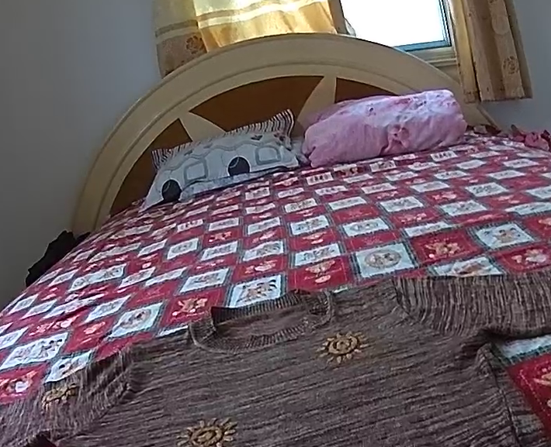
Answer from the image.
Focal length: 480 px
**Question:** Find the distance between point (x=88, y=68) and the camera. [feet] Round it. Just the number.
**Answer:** 7

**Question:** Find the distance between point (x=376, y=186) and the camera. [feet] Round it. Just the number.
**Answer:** 4

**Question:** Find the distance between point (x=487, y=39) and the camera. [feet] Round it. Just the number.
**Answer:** 6

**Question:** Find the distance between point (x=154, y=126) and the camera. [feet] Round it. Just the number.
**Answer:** 7

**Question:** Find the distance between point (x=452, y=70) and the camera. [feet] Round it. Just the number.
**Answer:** 6

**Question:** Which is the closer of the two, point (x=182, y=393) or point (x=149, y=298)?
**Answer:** point (x=182, y=393)

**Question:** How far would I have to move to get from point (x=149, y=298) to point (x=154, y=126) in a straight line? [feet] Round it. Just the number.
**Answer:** 5

